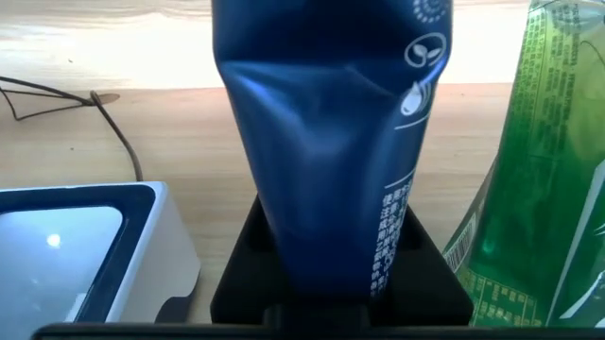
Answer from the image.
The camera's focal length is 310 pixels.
Compare point column 109, row 311 with point column 130, row 237: which one is closer to the camera?
Answer:
Point column 109, row 311
ok so point column 484, row 301 and point column 542, row 34, which one is further away from the camera in this shot
Answer:
Point column 484, row 301
need distance point column 130, row 237 to point column 198, row 53
[m]
Answer:
About 0.36 meters
What depth does the camera see point column 198, row 53 at in m?
Answer:
About 0.42 meters
Give the depth of point column 272, row 57 relative to the camera. [m]
Answer:
About 0.05 meters
For the log: distance between point column 272, row 57 and point column 109, row 311 in m?
Answer:
About 0.10 meters
Tell me how far into the scene point column 443, row 310 sits, measured from the camera. [m]
Answer:
About 0.07 meters
